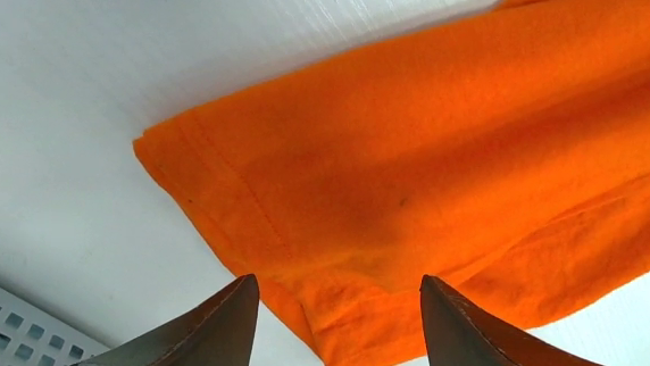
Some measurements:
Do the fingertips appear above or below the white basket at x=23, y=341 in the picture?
Above
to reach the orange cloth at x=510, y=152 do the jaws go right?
Yes
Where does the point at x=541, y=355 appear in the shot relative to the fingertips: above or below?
Below
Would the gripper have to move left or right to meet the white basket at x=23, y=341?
left
